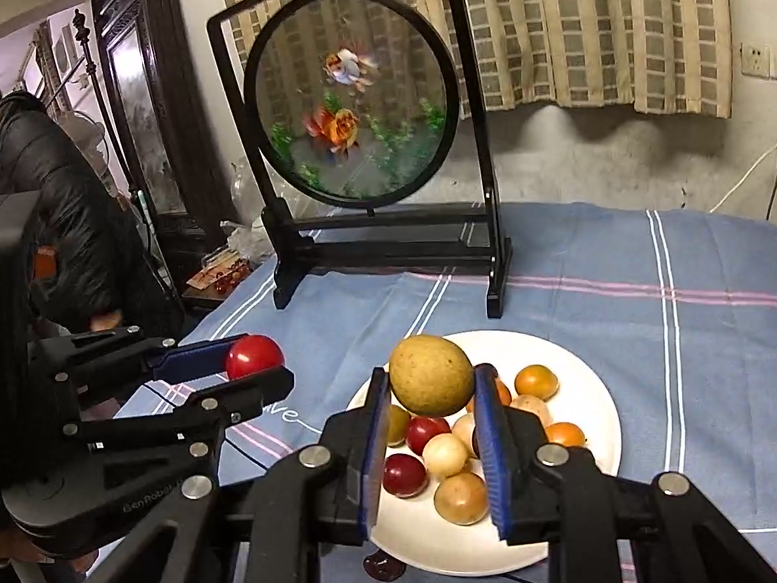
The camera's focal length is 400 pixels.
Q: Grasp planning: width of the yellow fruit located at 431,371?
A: 2.5 centimetres
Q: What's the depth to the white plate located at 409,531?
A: 28.6 centimetres
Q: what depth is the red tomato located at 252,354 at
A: 17.5 centimetres
